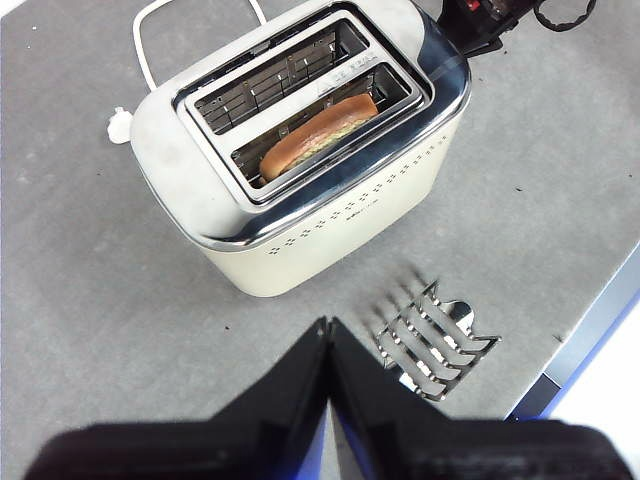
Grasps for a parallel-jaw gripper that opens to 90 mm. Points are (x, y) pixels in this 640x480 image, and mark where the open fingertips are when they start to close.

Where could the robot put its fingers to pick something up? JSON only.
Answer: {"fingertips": [[454, 348], [484, 371]]}

